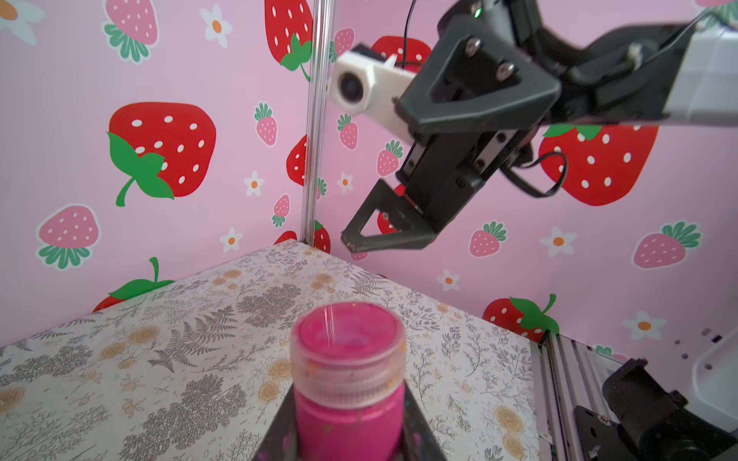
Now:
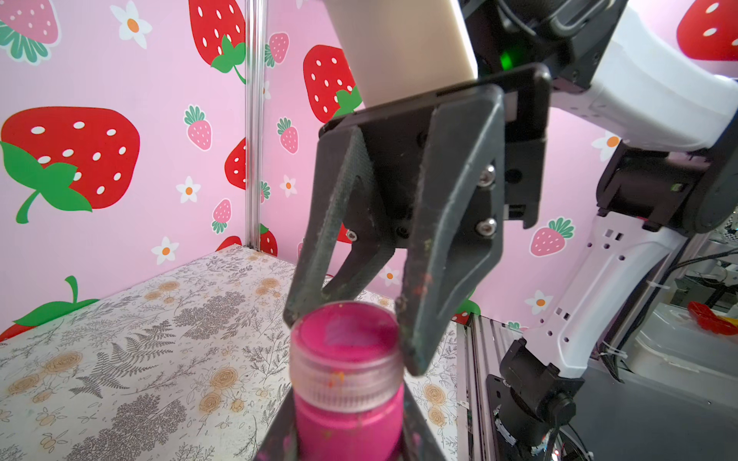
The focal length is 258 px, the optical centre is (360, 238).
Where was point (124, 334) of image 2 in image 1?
[194, 314]
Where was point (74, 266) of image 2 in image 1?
[156, 248]
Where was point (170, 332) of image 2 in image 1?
[233, 317]
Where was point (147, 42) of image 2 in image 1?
[228, 42]
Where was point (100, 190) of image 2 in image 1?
[182, 180]
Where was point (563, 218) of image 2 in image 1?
[684, 222]
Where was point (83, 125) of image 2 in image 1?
[171, 119]
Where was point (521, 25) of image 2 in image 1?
moved
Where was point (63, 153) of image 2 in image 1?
[155, 145]
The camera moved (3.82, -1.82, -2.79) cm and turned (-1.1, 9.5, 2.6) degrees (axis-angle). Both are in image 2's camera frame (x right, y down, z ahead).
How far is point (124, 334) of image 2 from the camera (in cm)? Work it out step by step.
Match in image 1: (194, 314)
Lens distortion: small
With the camera's turn undone = (194, 314) rotated by (1.1, -9.5, -2.6) degrees = (131, 328)
Shift in x = 131 - 124 = 7 px, too small to triangulate
Estimated depth ~ 48.0 cm
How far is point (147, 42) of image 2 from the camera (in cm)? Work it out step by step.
Match in image 1: (228, 42)
Lens distortion: small, but non-square pixels can throw off triangulation
Estimated depth ~ 50.1 cm
